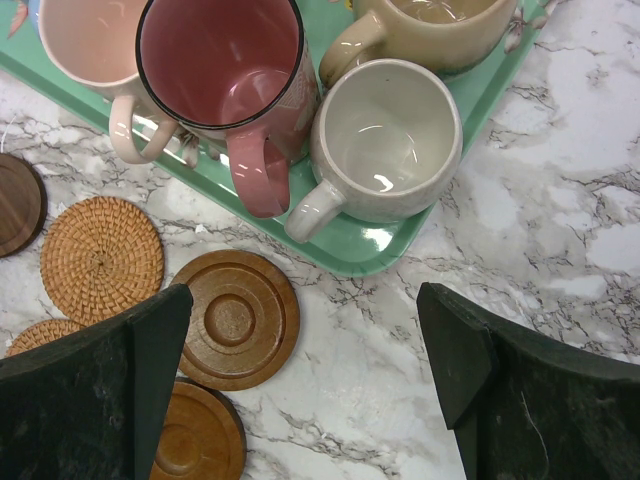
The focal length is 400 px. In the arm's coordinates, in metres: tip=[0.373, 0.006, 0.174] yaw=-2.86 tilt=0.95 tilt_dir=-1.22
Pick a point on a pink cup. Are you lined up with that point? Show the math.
Pink cup: at (225, 65)
Spot straight below the gripper: (330, 278)
Gap right in the picture ≈ -0.067 m
Gap up in the picture ≈ 0.149 m
Picture right, in the arm's axes = (cos(yaw), sin(yaw)) = (cos(-2.86), sin(-2.86)) = (-0.961, -0.278)
Picture up, in the arm's axes = (-sin(yaw), cos(yaw)) = (0.278, -0.961)
Move = gap right × picture right + gap up × picture up = -0.067 × (-0.961, -0.278) + 0.149 × (0.278, -0.961) = (0.106, -0.125) m
New position = tip + move = (0.373, 0.006) + (0.106, -0.125) = (0.479, -0.119) m
Distance to move = √(0.106² + (-0.125)²) = 0.164 m
Lined up (within 0.02 m)? 0.164 ≥ 0.02, so no
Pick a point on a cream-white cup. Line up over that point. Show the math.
Cream-white cup: at (387, 127)
Spot straight below the gripper: (330, 278)
Gap right in the picture ≈ 0.045 m
Gap up in the picture ≈ 0.112 m
Picture right, in the arm's axes = (cos(yaw), sin(yaw)) = (cos(-2.86), sin(-2.86)) = (-0.961, -0.278)
Picture up, in the arm's axes = (-sin(yaw), cos(yaw)) = (0.278, -0.961)
Move = gap right × picture right + gap up × picture up = 0.045 × (-0.961, -0.278) + 0.112 × (0.278, -0.961) = (-0.012, -0.120) m
New position = tip + move = (0.373, 0.006) + (-0.012, -0.120) = (0.361, -0.114) m
Distance to move = √((-0.012)² + (-0.120)²) = 0.121 m
Lined up to begin with (within 0.02 m)? 0.121 ≥ 0.02, so no
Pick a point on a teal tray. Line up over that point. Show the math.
Teal tray: at (352, 247)
Spot straight below the gripper: (330, 278)
Gap right in the picture ≈ 0.017 m
Gap up in the picture ≈ 0.024 m
Picture right, in the arm's axes = (cos(yaw), sin(yaw)) = (cos(-2.86), sin(-2.86)) = (-0.961, -0.278)
Picture up, in the arm's axes = (-sin(yaw), cos(yaw)) = (0.278, -0.961)
Move = gap right × picture right + gap up × picture up = 0.017 × (-0.961, -0.278) + 0.024 × (0.278, -0.961) = (-0.010, -0.028) m
New position = tip + move = (0.373, 0.006) + (-0.010, -0.028) = (0.363, -0.022) m
Distance to move = √((-0.010)² + (-0.028)²) = 0.030 m
Lined up to begin with (within 0.02 m)? 0.030 ≥ 0.02, so no
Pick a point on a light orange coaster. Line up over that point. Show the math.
Light orange coaster: at (103, 257)
Spot straight below the gripper: (330, 278)
Gap right in the picture ≈ -0.186 m
Gap up in the picture ≈ 0.019 m
Picture right, in the arm's axes = (cos(yaw), sin(yaw)) = (cos(-2.86), sin(-2.86)) = (-0.961, -0.278)
Picture up, in the arm's axes = (-sin(yaw), cos(yaw)) = (0.278, -0.961)
Move = gap right × picture right + gap up × picture up = -0.186 × (-0.961, -0.278) + 0.019 × (0.278, -0.961) = (0.184, 0.033) m
New position = tip + move = (0.373, 0.006) + (0.184, 0.033) = (0.557, 0.039) m
Distance to move = √(0.184² + 0.033²) = 0.187 m
Lined up to begin with (within 0.02 m)? 0.187 ≥ 0.02, so no
